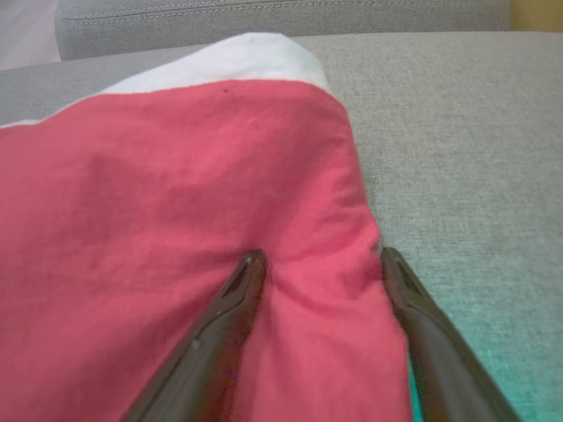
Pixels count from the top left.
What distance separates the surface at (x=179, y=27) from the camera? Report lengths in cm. 34.1
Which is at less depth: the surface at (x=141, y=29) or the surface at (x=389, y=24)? surface at (x=389, y=24)
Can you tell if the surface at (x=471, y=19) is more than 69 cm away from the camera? No.
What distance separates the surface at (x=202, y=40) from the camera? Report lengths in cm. 34.5
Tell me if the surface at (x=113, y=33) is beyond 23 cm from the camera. Yes.
